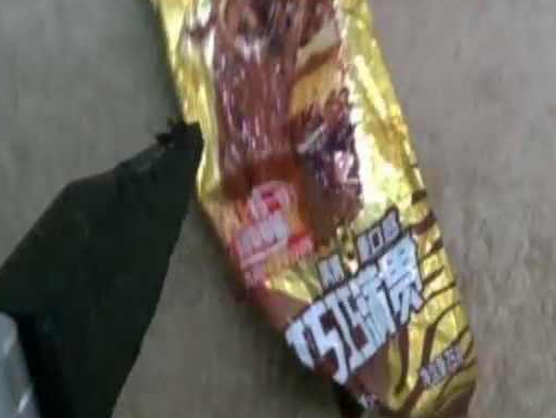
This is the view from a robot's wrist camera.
closer to camera: the point at (444,82) or the point at (481,358)? Tell me briefly.
The point at (481,358) is closest.
distance camera the point at (423,283)
(Unit: millimeters) A rough figure will do. Tell me briefly.
Estimated at 155mm.
Estimate the camera's range to the wrapper at (308,119). (Unit: millimeters) A rough figure will do. Tell me briefly.
The wrapper at (308,119) sits about 160mm away.
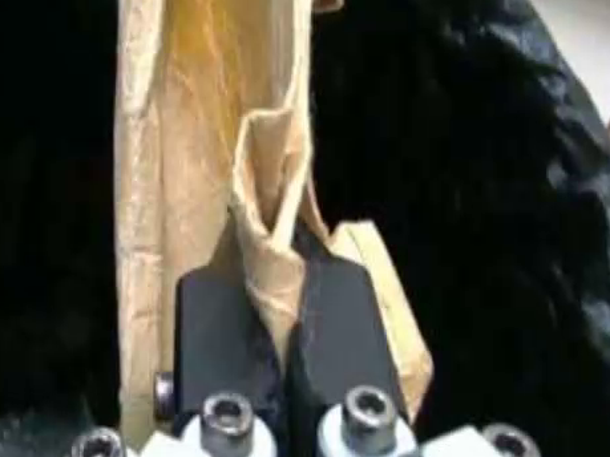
closer to camera: the point at (552,185) or the point at (176,148)? Tell me briefly.
The point at (176,148) is closest.
distance camera the point at (207,189)
(Unit: millimeters) A rough figure will do. Tell me briefly.
Estimated at 132mm.
Estimate the camera's range to the point at (297,304). (Unit: millimeters) A rough figure will do. Tell me briefly.
The point at (297,304) sits about 112mm away.
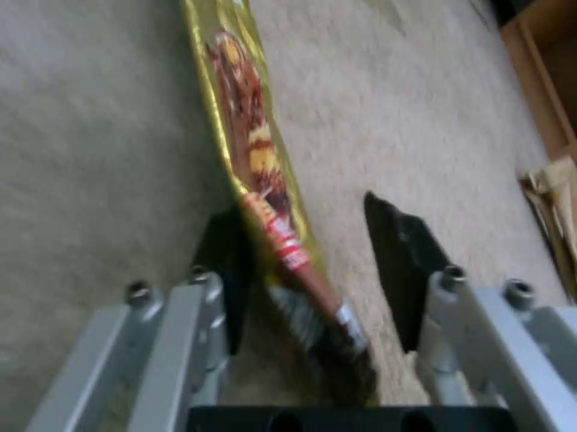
closer to camera: the point at (490,193) or the point at (466,225)? Tell me briefly.
The point at (466,225) is closest.
distance camera the point at (429,124)
(Unit: millimeters) A rough figure will do. Tell me briefly.
Estimated at 239mm.
Estimate the camera's range to the point at (458,228). (Unit: millimeters) A rough figure will do. Tell me briefly.
The point at (458,228) sits about 222mm away.
